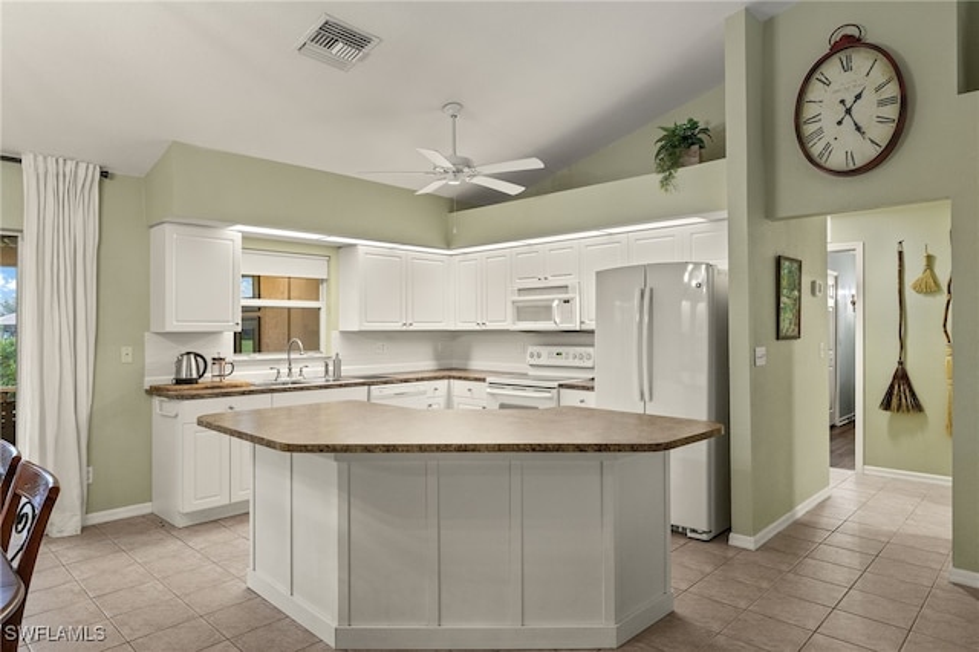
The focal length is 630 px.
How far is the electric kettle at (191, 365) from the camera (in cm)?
454.7
